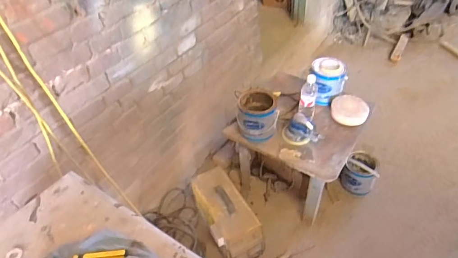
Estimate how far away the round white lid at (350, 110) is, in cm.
150.3
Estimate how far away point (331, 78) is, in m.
1.511
